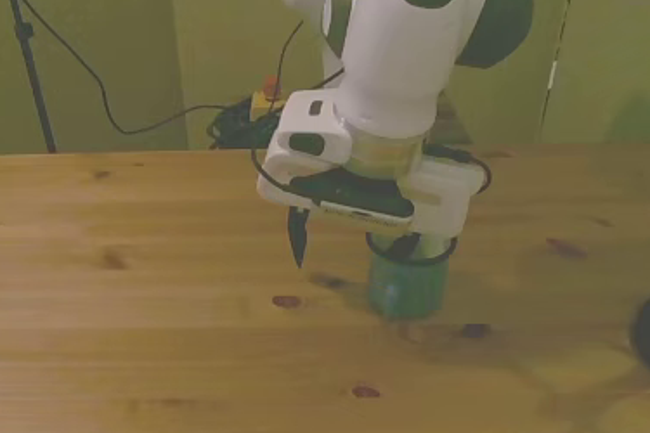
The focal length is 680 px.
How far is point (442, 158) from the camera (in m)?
0.598
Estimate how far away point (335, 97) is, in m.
0.572
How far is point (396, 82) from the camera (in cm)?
51.2
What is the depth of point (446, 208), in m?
0.618
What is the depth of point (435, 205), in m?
0.618
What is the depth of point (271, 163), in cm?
62.2
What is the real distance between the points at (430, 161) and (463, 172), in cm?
3.1
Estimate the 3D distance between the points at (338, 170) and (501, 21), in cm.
18.6
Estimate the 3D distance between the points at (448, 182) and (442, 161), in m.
0.019
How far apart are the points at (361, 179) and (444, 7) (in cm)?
17.3
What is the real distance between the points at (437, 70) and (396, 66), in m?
0.033
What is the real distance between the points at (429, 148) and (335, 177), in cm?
8.8
